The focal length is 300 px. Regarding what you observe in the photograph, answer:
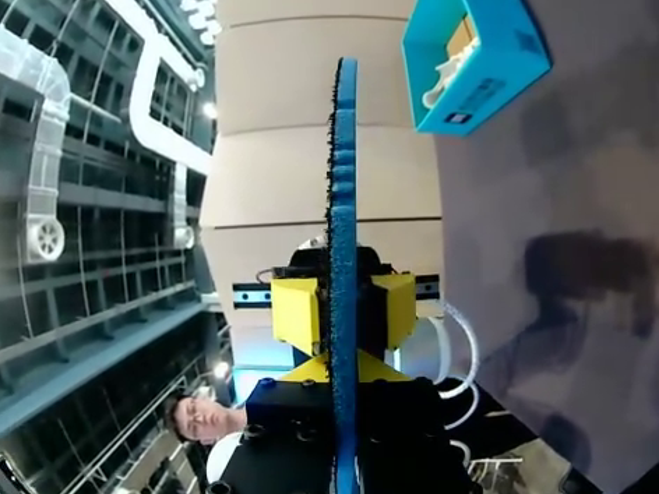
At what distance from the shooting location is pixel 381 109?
1.790 meters

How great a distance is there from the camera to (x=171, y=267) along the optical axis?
6.425 metres

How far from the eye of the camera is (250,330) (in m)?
1.987

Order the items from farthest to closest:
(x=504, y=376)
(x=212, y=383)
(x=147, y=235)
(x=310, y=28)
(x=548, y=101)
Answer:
(x=212, y=383) > (x=147, y=235) > (x=310, y=28) > (x=504, y=376) > (x=548, y=101)

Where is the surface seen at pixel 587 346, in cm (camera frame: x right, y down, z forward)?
(36.9, 14.8, 28.4)

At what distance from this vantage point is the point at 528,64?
316mm

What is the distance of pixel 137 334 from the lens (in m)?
4.778

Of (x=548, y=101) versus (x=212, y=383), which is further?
(x=212, y=383)

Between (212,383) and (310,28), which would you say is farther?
(212,383)

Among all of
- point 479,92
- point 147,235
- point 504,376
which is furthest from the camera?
point 147,235

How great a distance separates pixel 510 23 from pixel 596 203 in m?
0.311

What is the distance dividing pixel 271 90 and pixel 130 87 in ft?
13.603

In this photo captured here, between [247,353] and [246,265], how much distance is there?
694mm

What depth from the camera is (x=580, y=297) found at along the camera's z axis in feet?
1.023

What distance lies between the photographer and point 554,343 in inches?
14.23

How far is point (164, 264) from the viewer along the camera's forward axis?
6106mm

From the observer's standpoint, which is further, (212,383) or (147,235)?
(212,383)

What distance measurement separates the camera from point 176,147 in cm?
512.0

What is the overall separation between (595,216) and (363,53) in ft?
6.053

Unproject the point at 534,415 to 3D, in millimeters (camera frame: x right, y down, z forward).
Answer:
(377, 320, 385)

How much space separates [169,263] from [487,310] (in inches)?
279.58

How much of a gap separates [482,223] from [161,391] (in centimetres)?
704.6

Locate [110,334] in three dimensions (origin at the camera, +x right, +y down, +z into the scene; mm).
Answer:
(-4301, 1706, 4407)
